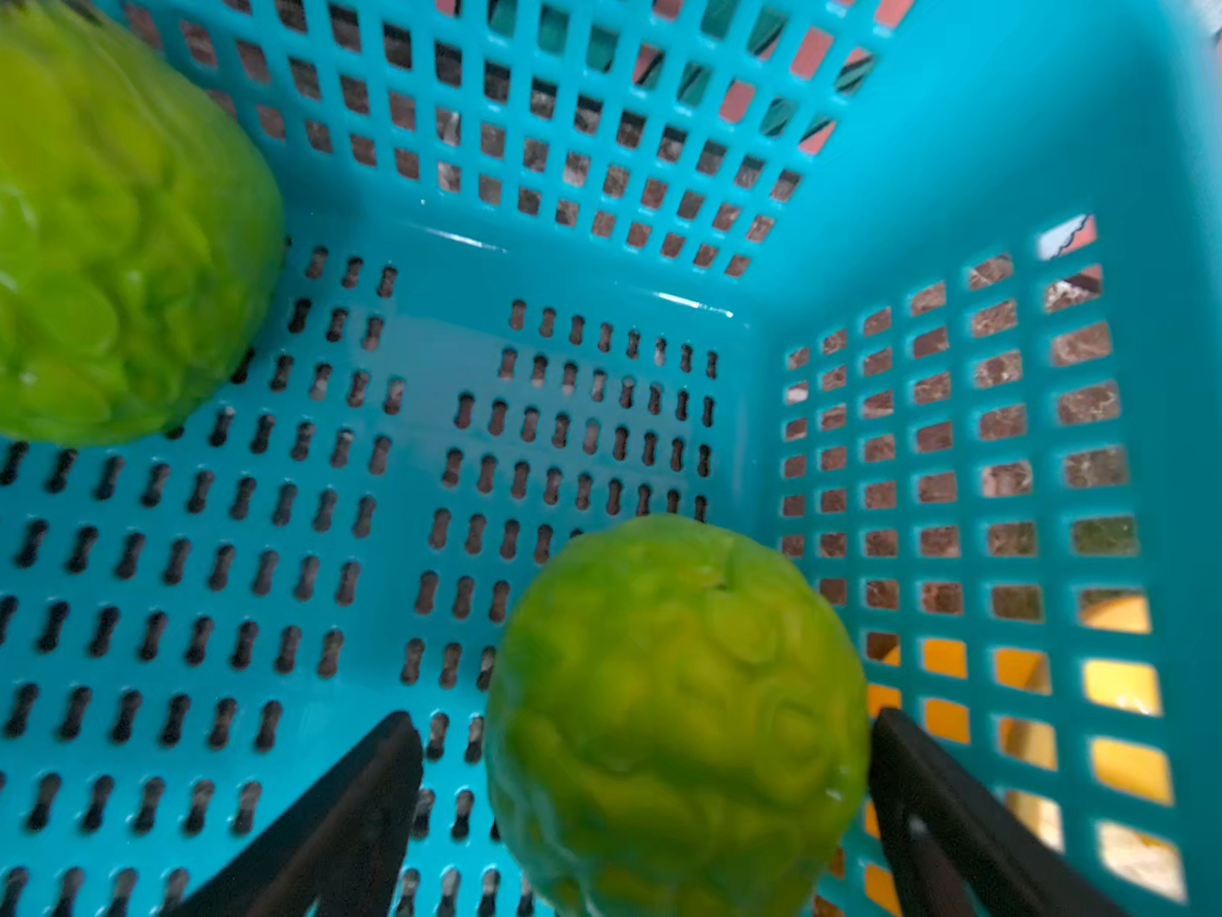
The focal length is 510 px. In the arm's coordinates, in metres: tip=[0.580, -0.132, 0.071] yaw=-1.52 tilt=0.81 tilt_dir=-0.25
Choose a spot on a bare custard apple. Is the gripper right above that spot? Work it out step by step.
Bare custard apple: at (673, 635)
Spot straight below the gripper: (640, 736)
Gap right in the image ≈ -0.001 m
Gap up in the image ≈ 0.017 m
Image right, in the arm's axes = (cos(yaw), sin(yaw)) = (cos(-1.52), sin(-1.52)) = (0.051, -0.999)
Image up, in the arm's axes = (-sin(yaw), cos(yaw)) = (0.999, 0.051)
Move = gap right × image right + gap up × image up = -0.001 × (0.051, -0.999) + 0.017 × (0.999, 0.051) = (0.017, 0.002) m
Goal = tip + move = (0.580, -0.132) + (0.017, 0.002) = (0.597, -0.130) m
Distance to move = √(0.017² + 0.002²) = 0.017 m
Lined up (within 0.02 m)? 0.017 < 0.02, so yes
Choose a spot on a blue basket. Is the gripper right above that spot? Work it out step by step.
Blue basket: at (950, 198)
Spot straight below the gripper: (640, 736)
Gap right in the image ≈ 0.062 m
Gap up in the image ≈ 0.102 m
Image right, in the arm's axes = (cos(yaw), sin(yaw)) = (cos(-1.52), sin(-1.52)) = (0.051, -0.999)
Image up, in the arm's axes = (-sin(yaw), cos(yaw)) = (0.999, 0.051)
Move = gap right × image right + gap up × image up = 0.062 × (0.051, -0.999) + 0.102 × (0.999, 0.051) = (0.105, -0.057) m
Goal = tip + move = (0.580, -0.132) + (0.105, -0.057) = (0.685, -0.189) m
Distance to move = √(0.105² + (-0.057)²) = 0.119 m
Lined up (within 0.02 m)? 0.119 ≥ 0.02, so no
